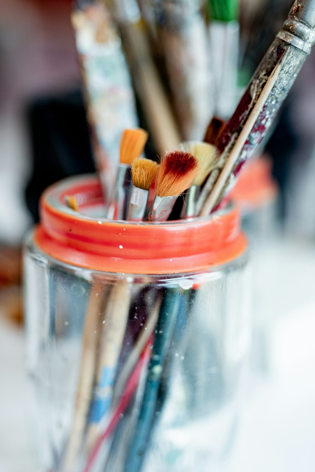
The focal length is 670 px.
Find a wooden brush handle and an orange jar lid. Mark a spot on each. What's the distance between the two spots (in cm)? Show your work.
Wooden brush handle: pixel (239, 143), depth ~ 24.8 cm
Orange jar lid: pixel (132, 236), depth ~ 24.8 cm
Difference across the image ~ 5.3 cm
Depth difference = 24.8 - 24.8 = 0.0 cm
Straight-line distance = sqrt(difference across the image**2 + depth difference**2) = sqrt(5.3**2 + 0.0**2) = 5.3 cm
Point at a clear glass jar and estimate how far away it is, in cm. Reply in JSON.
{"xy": [262, 248], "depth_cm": 42.8}
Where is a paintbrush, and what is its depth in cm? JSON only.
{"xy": [124, 171], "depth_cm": 26.3}
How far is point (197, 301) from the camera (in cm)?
26.0
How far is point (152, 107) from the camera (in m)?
0.336
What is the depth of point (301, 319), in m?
0.369
